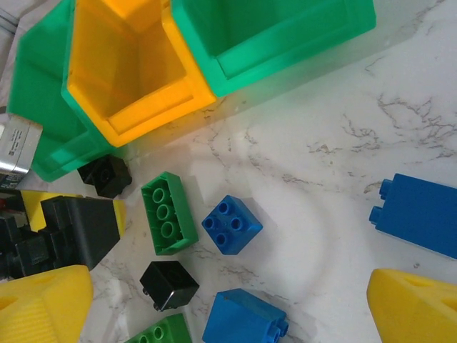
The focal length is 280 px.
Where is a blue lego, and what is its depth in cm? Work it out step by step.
Pixel: (418, 214)
Opposite edges: (411, 242), (432, 182)
Span in pixels = sqrt((432 - 411)**2 + (242 - 182)**2) = 64 px
Actual span ~ 3.1 cm
Distance = focal length * actual span / span in pixels = 280 * 3.1 / 64 = 13.6 cm
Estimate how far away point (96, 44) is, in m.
0.29
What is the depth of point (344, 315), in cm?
16.9
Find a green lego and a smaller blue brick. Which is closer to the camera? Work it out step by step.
Green lego: pixel (173, 231), depth ~ 22.1 cm
Smaller blue brick: pixel (230, 225), depth ~ 19.7 cm
Depths: 19.7 < 22.1
Closer to the camera: smaller blue brick
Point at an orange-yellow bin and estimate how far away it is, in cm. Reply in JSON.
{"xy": [136, 76], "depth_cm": 32.2}
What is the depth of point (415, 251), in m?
0.16
